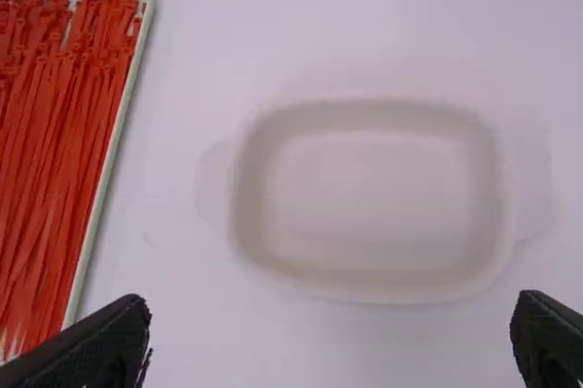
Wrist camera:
[INFO] end effector tip to the pale green tray seen at [102, 193] distance (centimeters): 30.7
[INFO] end effector tip to the white dish seen at [370, 199] distance (centimeters): 21.7
